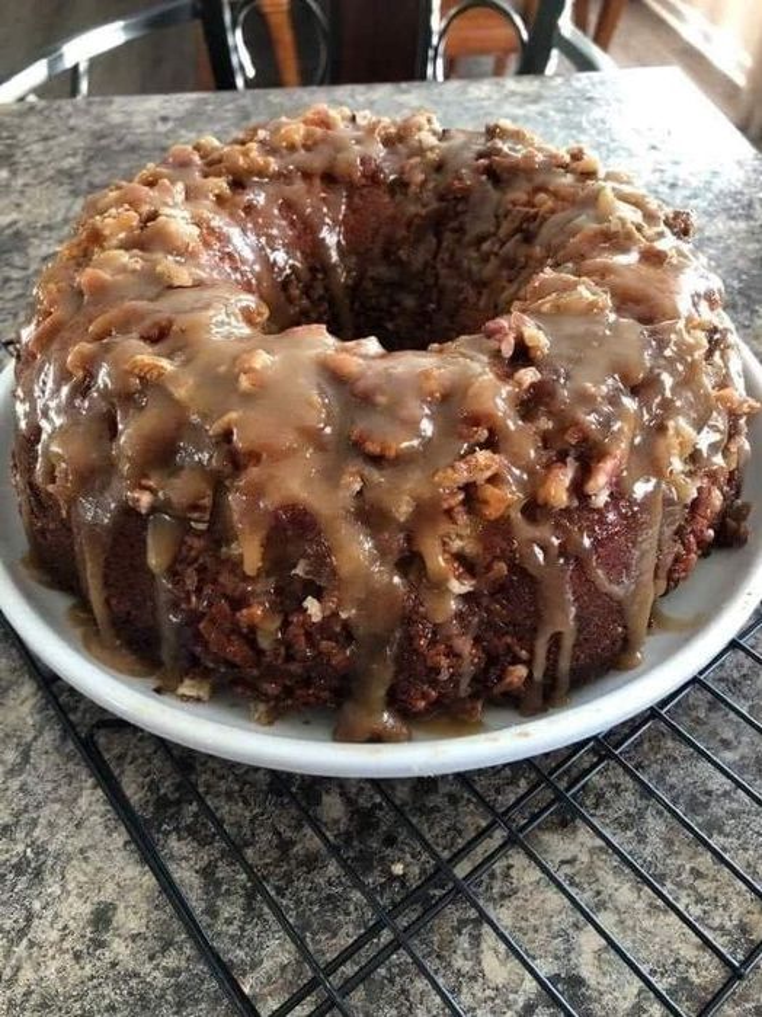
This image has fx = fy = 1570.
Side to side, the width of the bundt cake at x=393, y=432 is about 24.1 centimetres.
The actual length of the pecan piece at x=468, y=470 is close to 2.2 centimetres.
